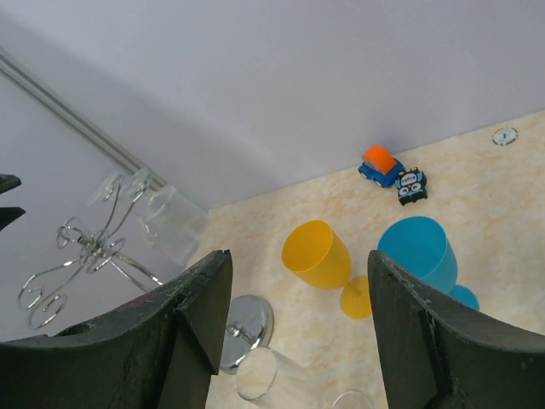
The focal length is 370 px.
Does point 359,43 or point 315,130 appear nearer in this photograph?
point 359,43

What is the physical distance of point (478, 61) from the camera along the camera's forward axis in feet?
1.843

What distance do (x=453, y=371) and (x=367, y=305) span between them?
53.7cm

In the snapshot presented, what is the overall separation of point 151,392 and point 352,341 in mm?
532

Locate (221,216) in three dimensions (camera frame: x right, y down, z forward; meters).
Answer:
(-0.135, 0.034, 1.018)

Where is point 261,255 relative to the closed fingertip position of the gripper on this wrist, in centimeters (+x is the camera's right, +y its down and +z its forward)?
(-3.2, 9.0, 66.6)

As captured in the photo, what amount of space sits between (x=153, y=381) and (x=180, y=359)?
0.016 meters

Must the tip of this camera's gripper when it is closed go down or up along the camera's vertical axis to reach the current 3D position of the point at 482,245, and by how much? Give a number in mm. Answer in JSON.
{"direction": "down", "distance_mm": 40}

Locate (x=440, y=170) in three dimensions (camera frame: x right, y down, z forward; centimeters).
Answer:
(30.8, -6.2, 64.8)

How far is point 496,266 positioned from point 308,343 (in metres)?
0.312

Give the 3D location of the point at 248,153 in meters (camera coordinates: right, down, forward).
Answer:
(-0.054, -0.117, 0.864)

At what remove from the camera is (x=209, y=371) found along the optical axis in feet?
0.378

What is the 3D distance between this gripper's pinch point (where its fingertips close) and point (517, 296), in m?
0.439

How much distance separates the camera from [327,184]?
826 mm

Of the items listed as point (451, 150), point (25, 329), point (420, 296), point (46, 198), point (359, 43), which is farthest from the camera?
point (46, 198)

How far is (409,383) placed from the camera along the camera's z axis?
88 mm

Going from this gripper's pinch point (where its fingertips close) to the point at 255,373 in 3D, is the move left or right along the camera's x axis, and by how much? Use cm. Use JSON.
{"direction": "left", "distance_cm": 2.7}

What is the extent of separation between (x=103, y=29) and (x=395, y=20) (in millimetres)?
519

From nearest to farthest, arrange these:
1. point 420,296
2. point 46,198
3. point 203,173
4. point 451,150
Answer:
point 420,296 < point 451,150 < point 46,198 < point 203,173

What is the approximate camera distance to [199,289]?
0.104 m

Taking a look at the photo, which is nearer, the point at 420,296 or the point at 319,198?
the point at 420,296

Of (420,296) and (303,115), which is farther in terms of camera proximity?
(303,115)

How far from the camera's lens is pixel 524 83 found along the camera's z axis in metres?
0.567

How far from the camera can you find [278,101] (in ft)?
2.392

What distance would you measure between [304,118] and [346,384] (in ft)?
1.605

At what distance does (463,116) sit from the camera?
0.644 m

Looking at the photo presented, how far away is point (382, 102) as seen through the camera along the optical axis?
66.9 centimetres
